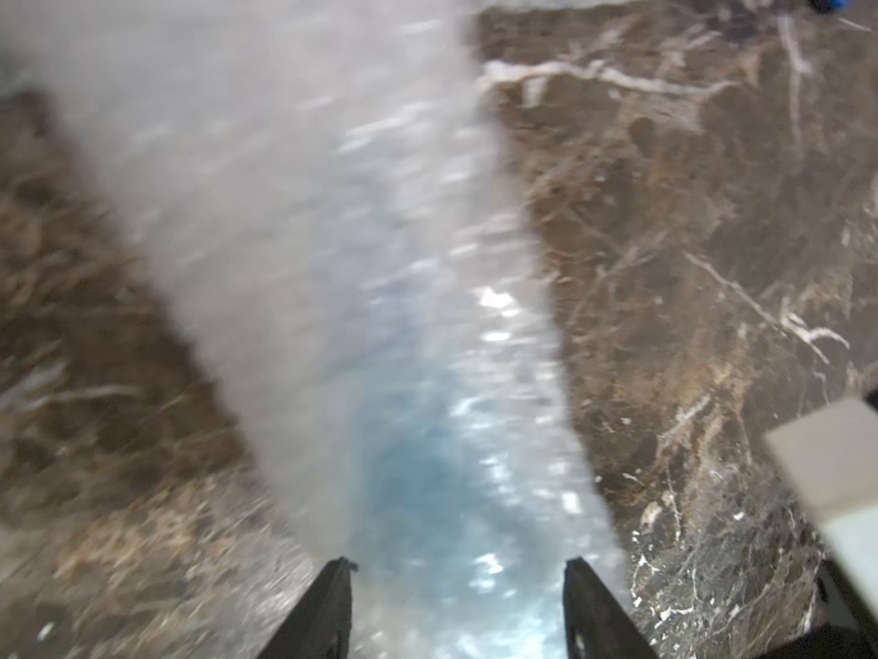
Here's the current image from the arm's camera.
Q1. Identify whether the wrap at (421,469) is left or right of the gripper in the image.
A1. Left

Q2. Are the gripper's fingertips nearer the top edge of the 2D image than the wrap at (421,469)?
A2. No

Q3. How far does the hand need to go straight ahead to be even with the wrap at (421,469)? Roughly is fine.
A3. Approx. 55 mm

